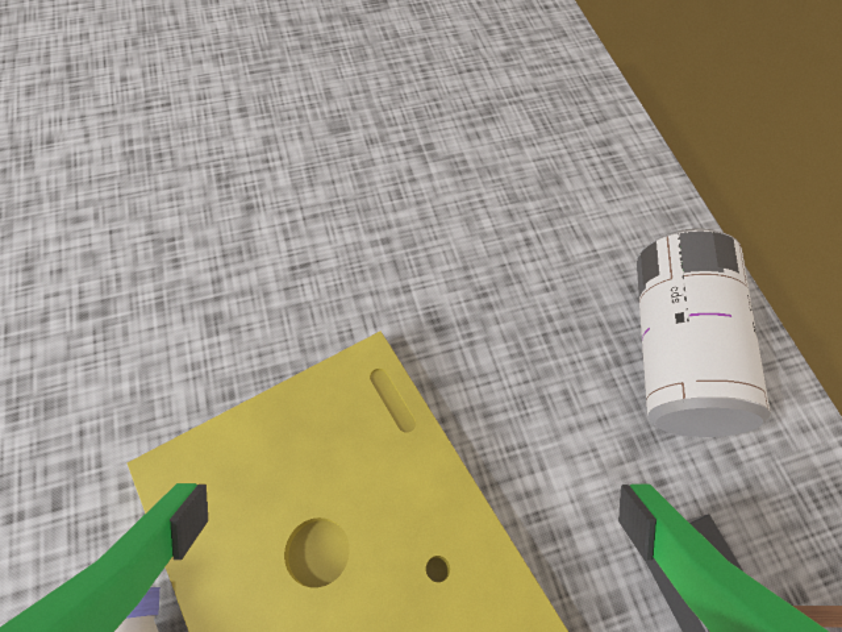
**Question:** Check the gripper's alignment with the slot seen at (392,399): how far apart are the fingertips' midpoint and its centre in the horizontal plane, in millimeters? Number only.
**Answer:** 92

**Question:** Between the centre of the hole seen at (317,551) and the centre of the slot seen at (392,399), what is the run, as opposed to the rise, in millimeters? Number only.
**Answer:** 97

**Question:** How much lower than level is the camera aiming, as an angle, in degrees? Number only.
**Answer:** 63

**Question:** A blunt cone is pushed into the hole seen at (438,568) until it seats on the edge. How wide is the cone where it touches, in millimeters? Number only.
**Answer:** 14

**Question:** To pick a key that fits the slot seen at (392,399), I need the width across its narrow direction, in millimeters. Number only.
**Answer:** 12

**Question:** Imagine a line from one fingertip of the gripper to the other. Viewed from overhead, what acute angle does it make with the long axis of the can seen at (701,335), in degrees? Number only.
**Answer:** 84

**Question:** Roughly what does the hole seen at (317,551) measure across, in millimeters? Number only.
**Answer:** 36

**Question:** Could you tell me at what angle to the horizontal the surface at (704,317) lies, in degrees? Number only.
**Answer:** 19

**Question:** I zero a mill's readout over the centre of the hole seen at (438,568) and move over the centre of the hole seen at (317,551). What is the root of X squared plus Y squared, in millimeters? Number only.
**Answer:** 67

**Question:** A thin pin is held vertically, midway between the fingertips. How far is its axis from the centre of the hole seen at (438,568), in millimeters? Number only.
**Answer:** 18

